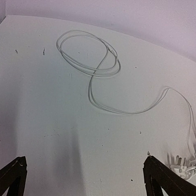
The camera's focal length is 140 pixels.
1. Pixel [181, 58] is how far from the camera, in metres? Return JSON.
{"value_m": 0.575}
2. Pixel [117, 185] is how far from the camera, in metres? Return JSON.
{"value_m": 0.183}
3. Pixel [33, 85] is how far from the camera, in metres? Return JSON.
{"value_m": 0.231}
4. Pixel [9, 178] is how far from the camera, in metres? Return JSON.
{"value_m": 0.064}
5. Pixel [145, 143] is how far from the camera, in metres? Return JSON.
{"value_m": 0.242}
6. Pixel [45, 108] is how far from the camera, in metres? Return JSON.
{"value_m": 0.216}
